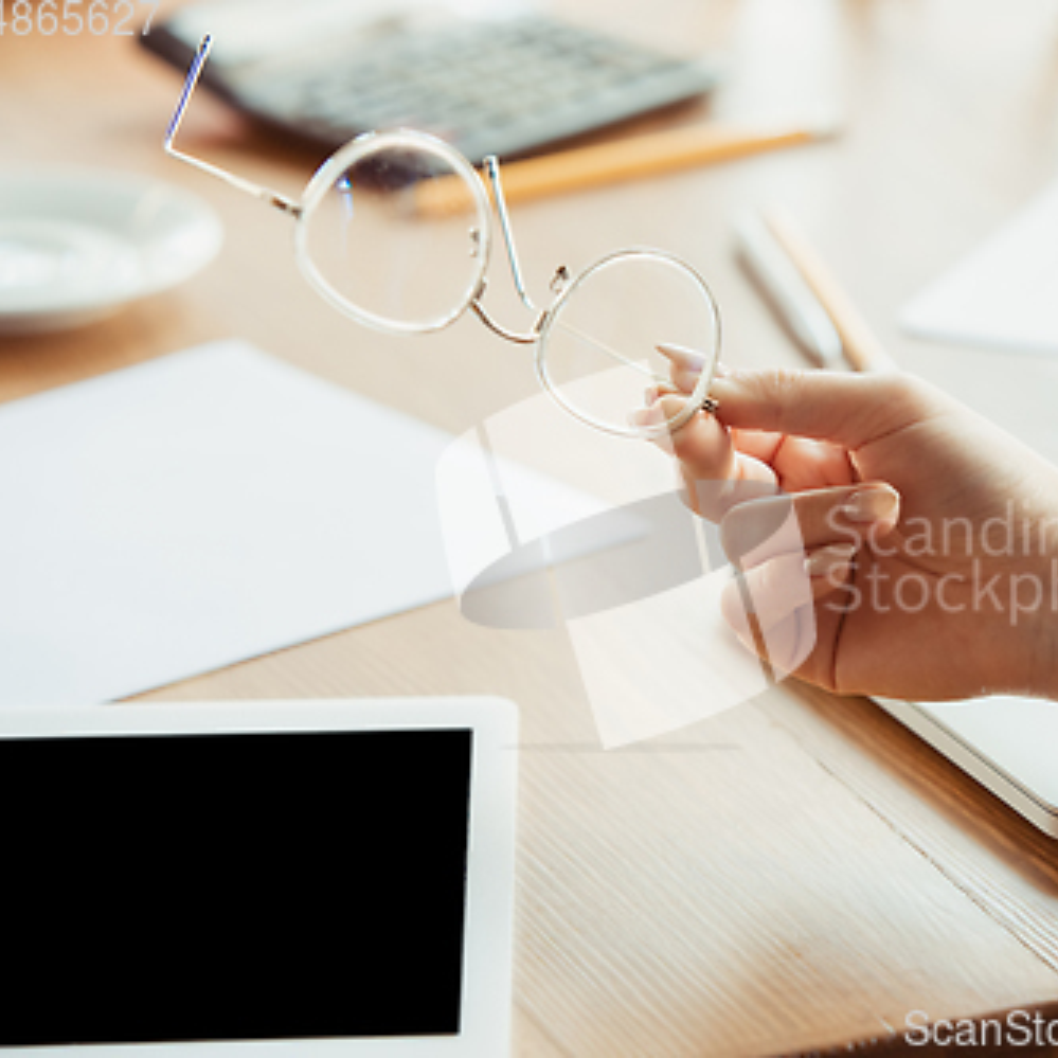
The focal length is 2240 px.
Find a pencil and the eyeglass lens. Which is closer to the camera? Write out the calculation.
Pencil: pixel (617, 163), depth ~ 88.8 cm
Eyeglass lens: pixel (395, 239), depth ~ 58.1 cm
Compare the depths: 58.1 < 88.8
Closer: eyeglass lens
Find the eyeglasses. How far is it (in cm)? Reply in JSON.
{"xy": [446, 271], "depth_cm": 58.1}
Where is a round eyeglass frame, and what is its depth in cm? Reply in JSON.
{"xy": [481, 258], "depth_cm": 55.2}
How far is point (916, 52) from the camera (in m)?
1.056
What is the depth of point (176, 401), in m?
0.726
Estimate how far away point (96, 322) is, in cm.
77.1
